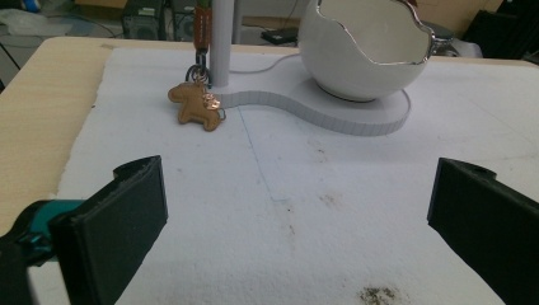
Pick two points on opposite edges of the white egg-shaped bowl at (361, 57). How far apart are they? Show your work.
Physical span ≈ 12.8 cm
Edges: (300, 50), (431, 50)
Span in pixels = 431 - 300 = 131 px
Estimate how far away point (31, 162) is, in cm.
21.4
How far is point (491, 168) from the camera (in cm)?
27.1
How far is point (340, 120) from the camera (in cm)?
27.0
